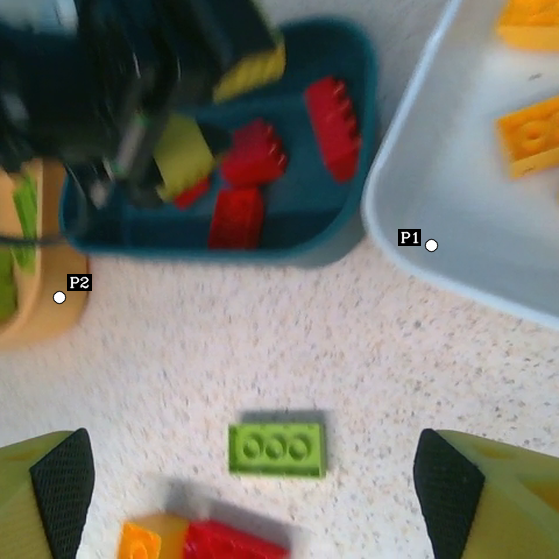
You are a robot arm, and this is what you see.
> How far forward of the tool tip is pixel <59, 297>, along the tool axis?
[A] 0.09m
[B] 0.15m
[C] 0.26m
C
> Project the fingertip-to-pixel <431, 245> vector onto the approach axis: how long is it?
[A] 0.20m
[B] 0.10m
A
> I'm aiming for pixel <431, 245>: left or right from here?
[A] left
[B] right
B
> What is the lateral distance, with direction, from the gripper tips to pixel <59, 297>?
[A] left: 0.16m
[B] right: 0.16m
A
